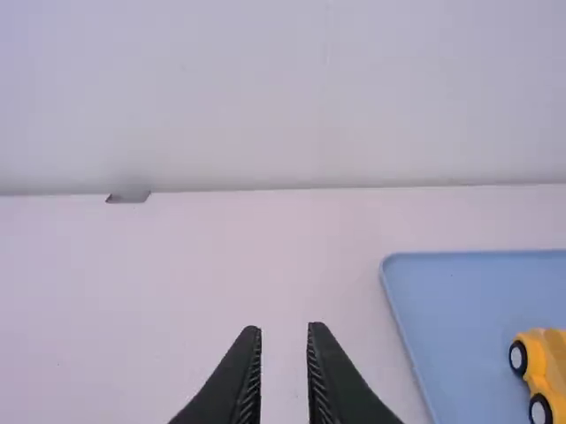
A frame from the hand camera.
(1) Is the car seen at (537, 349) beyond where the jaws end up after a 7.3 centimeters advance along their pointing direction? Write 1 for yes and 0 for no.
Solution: 1
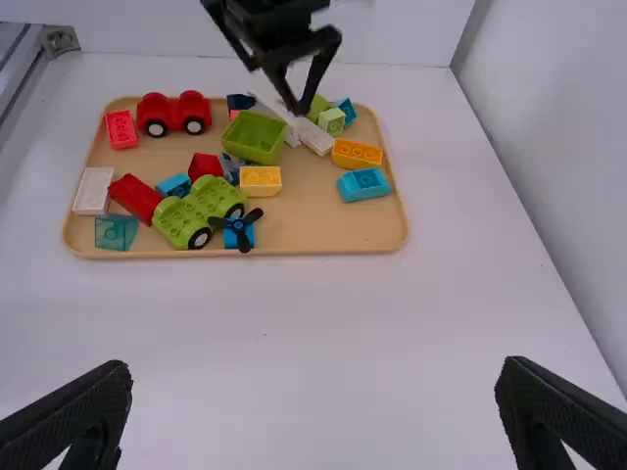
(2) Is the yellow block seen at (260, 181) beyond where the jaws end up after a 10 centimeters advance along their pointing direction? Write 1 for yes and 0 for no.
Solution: 1
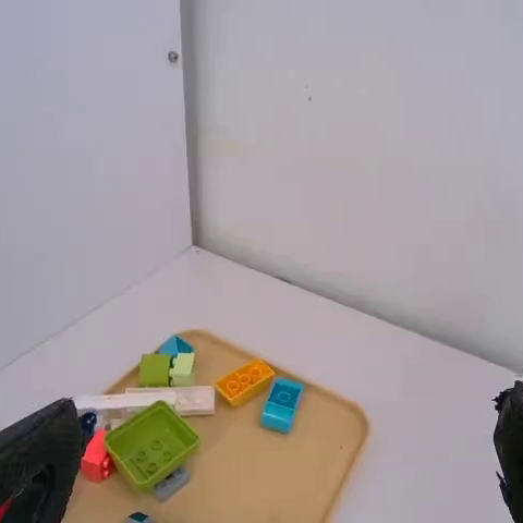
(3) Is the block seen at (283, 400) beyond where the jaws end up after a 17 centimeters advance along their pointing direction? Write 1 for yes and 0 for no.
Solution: 1
